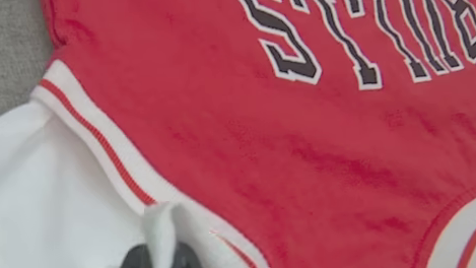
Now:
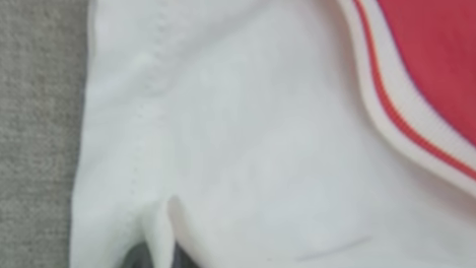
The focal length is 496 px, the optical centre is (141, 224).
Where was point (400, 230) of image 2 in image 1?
out of view
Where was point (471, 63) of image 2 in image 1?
[211, 141]
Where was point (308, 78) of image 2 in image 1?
[75, 192]
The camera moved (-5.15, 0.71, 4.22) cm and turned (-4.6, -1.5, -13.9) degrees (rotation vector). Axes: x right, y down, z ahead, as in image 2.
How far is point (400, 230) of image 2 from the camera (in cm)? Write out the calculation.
Match in image 1: out of view, so can't triangulate
Depth ≈ 11.9 cm
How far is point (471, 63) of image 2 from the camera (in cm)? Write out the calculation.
Match in image 1: (211, 141)
Lens distortion: too large to triangulate
Depth ≈ 13.1 cm
